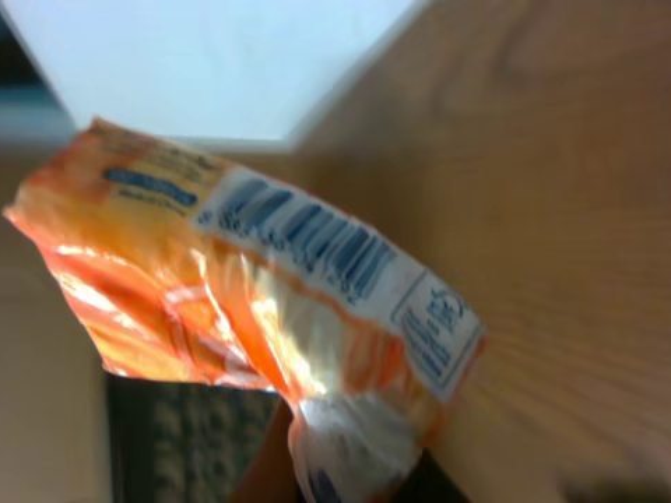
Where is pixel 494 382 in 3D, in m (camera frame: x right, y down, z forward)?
(0.119, 0.098, 0.341)

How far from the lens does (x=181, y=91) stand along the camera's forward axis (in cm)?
54.1

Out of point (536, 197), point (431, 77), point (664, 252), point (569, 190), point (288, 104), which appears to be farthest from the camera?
point (288, 104)

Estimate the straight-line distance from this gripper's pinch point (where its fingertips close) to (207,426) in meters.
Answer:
0.307

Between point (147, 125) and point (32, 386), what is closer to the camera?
point (147, 125)

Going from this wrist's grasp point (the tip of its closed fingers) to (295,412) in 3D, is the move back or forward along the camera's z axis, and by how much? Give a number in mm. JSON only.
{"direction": "back", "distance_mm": 23}

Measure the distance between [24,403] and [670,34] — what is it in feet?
2.843

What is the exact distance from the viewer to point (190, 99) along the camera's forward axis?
1.846 feet

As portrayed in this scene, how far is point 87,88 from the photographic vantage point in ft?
1.693

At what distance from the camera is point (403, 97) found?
0.442 m

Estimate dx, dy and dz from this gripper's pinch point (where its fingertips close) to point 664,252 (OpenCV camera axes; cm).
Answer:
(16.0, -3.4, 12.4)

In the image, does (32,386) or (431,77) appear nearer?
(431,77)

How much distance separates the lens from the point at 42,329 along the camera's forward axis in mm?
701

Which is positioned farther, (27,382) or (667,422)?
(27,382)

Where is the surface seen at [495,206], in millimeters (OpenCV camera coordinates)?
(115, -33, 328)

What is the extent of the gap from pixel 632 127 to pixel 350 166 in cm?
37.1

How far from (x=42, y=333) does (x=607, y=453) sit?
758mm

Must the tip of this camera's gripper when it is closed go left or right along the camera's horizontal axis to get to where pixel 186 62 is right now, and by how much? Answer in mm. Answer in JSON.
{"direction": "left", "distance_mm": 157}

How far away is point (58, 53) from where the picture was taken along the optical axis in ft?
1.461

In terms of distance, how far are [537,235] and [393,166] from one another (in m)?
0.206

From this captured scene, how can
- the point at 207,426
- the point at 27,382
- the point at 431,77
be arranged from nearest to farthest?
the point at 207,426 < the point at 431,77 < the point at 27,382

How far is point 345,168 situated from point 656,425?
436 millimetres

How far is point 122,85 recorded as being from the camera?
51.3cm

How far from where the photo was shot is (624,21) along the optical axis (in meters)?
0.231

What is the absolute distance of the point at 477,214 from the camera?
1.145 feet

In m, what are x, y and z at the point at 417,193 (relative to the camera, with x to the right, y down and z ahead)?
(0.077, -0.055, 0.428)

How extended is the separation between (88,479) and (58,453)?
0.064m
